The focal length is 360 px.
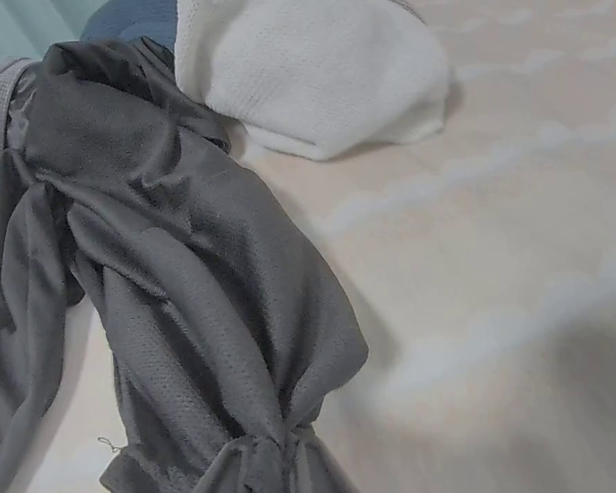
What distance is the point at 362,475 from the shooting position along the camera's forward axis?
0.100 metres

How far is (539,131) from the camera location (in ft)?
0.550

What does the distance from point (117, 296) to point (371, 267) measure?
10.4 centimetres

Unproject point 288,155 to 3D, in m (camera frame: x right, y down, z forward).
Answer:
(-0.010, -0.051, 0.202)

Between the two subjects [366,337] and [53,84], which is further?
[53,84]

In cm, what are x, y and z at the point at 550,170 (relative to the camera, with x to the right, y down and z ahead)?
(11.3, -3.5, 15.1)

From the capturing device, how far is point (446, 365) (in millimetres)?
115

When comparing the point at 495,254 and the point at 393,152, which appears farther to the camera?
the point at 393,152

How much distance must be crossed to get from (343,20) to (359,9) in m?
0.013

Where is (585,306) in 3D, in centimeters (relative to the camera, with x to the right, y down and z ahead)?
(10.0, 2.0, 11.2)

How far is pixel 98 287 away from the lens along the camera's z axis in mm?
153

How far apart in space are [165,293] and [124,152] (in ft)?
0.289

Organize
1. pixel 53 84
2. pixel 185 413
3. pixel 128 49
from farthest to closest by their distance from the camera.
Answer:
1. pixel 128 49
2. pixel 53 84
3. pixel 185 413

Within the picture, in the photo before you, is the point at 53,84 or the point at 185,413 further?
the point at 53,84

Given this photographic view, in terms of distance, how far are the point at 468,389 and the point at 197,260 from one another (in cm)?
10.4

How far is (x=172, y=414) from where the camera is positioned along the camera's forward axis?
10.4 cm

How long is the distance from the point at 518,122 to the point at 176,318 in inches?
7.56

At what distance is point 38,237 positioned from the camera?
158 mm

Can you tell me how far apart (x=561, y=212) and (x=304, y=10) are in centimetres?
14.7

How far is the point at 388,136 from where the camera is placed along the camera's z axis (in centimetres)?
18.3

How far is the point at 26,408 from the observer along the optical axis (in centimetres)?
12.2

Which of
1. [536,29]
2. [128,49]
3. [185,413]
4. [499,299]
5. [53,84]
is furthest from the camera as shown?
[536,29]

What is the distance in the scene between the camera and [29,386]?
0.128m
